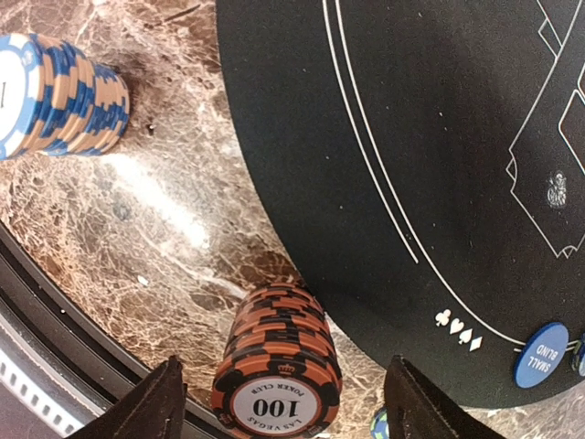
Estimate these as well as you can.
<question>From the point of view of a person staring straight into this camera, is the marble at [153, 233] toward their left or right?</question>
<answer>right</answer>
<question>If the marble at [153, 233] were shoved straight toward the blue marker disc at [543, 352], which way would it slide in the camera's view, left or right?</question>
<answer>right</answer>
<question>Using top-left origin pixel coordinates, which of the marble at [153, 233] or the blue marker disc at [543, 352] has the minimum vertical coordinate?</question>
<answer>the marble</answer>
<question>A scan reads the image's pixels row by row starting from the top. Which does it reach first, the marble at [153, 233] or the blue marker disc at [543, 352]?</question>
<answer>the marble</answer>
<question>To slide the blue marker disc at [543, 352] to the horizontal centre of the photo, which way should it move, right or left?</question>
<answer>left</answer>
